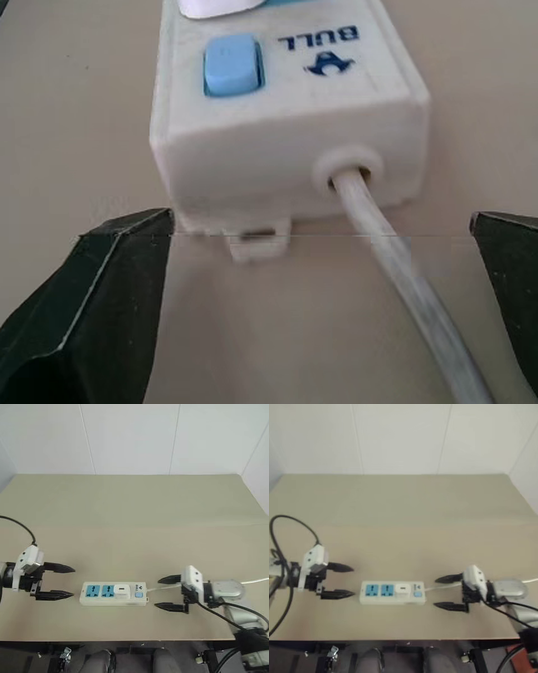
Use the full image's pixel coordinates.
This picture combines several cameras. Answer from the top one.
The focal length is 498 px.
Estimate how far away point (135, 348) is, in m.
0.08
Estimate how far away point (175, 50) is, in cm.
12.2
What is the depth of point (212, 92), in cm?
10.8
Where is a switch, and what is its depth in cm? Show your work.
Pixel: (233, 65)
Edge pixels: (204, 67), (261, 63)
Span in pixels = √((261 - 204)² + (67 - 63)²) = 57 px
Physical span ≈ 1.3 cm
Distance = focal length · physical span / span in pixels = 498 · 1.3 / 57 = 11.4 cm
